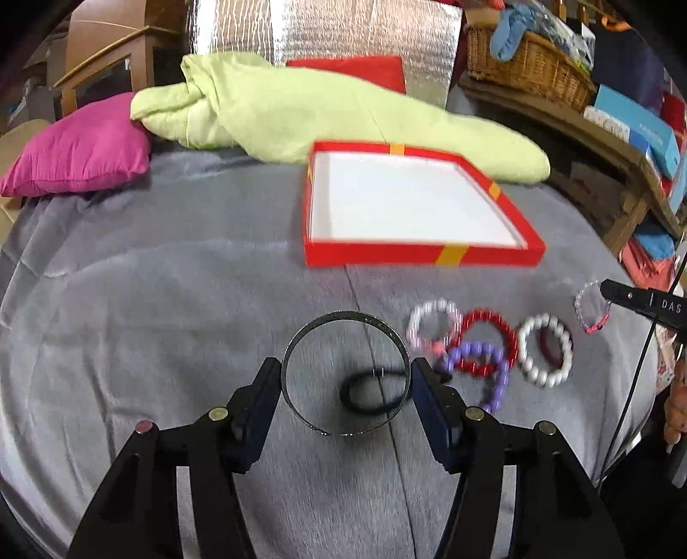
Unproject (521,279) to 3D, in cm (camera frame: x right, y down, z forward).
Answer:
(18.9, -1.6, 23.3)

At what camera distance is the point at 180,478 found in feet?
0.35

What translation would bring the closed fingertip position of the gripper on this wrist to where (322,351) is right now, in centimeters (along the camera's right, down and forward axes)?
(-1.4, 0.3, 4.3)

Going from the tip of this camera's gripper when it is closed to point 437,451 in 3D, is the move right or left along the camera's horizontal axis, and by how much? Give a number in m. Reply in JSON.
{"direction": "right", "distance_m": 0.032}

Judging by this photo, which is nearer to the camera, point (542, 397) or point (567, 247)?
point (542, 397)

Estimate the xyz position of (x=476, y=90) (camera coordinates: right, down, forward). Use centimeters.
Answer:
(50.3, -77.1, 67.3)

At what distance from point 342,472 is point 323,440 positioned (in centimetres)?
2.2

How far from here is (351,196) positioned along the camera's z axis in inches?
12.08

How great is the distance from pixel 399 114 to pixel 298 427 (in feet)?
1.53

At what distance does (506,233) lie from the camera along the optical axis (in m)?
0.28

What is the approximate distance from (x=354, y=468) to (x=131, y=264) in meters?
0.29

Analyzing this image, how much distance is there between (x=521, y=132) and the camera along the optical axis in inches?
31.11

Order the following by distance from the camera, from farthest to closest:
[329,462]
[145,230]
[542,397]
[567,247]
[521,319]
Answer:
[567,247] > [145,230] > [521,319] > [542,397] > [329,462]

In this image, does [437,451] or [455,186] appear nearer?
[437,451]

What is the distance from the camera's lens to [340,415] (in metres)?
0.14

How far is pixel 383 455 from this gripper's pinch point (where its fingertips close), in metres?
0.06

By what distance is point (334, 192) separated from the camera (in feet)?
1.02

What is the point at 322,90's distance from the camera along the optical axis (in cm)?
32.8

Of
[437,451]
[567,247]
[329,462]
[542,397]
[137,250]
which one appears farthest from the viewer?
[567,247]

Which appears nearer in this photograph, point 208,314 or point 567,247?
point 208,314

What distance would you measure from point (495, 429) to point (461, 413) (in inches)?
0.54

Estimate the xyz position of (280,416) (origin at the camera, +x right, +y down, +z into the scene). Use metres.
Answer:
(-0.037, 0.072, 0.142)

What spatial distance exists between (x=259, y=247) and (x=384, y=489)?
8.86 inches

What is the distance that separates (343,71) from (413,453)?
3.273ft

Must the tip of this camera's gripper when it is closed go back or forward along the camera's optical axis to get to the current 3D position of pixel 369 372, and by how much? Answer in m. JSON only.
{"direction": "forward", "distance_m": 0.034}

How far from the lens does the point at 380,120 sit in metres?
0.37

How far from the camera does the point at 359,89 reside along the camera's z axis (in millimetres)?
343
